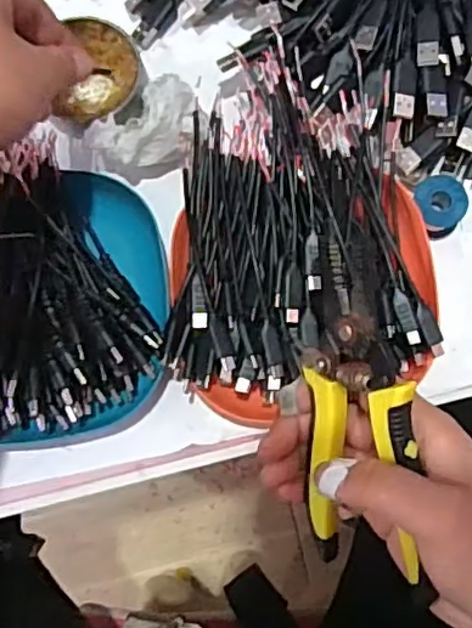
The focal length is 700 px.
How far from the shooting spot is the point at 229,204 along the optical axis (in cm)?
37.1

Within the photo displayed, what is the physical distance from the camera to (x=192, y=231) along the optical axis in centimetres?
37.3

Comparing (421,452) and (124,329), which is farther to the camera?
(124,329)

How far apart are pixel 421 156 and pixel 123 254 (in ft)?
0.590

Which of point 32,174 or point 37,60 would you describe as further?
point 32,174

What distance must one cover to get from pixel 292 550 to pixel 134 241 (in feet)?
1.901

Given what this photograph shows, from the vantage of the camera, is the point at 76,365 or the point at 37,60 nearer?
the point at 37,60

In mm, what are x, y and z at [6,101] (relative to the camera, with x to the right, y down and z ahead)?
(-86, -83, 284)

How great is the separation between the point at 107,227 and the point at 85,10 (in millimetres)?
135

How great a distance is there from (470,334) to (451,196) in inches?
3.19

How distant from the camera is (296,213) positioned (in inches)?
13.87

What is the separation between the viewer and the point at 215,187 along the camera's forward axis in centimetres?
37.4

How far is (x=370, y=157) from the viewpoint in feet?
1.211

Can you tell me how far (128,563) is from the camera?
0.893 metres

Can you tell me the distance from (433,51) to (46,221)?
22.4 cm

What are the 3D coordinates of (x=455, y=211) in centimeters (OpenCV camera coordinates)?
(12.4, -5.8, 37.7)

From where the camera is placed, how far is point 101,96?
42.8 centimetres

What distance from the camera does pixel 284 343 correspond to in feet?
1.164

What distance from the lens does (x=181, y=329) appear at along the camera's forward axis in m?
0.365

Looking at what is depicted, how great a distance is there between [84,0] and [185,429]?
26.2 centimetres

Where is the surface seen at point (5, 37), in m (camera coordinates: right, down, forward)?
(-0.088, -0.109, 0.288)
